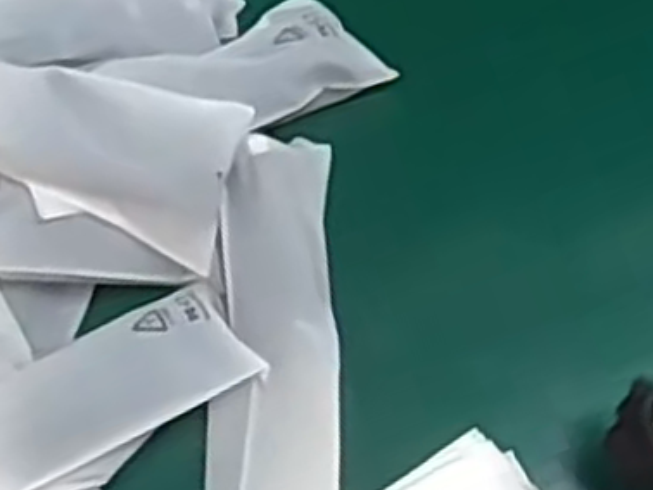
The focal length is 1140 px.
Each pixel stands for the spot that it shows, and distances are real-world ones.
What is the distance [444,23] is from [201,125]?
122 millimetres

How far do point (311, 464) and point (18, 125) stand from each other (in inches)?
5.78

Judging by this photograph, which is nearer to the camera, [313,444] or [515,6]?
[313,444]

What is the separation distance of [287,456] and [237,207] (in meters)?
0.09

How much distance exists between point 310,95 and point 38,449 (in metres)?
0.16

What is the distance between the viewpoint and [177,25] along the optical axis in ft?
1.44

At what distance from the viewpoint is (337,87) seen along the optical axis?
439mm

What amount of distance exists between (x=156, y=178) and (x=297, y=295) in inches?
2.49

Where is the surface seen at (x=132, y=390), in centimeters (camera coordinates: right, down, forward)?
(-6.5, 4.9, 39.6)

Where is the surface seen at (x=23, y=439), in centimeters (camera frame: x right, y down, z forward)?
(-9.9, 6.3, 38.9)

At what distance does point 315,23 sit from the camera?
437 mm

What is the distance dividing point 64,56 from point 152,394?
0.13 metres

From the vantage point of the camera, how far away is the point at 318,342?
0.40 meters

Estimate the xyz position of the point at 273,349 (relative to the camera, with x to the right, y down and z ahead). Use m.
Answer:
(-0.018, 0.036, 0.399)

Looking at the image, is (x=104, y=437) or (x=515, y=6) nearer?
(x=104, y=437)

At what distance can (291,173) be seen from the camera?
0.42 m

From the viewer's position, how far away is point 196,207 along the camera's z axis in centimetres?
40.7

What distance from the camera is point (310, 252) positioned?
41.1 cm

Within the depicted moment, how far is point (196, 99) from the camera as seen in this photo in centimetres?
41.2

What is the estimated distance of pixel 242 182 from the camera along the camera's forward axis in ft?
1.36
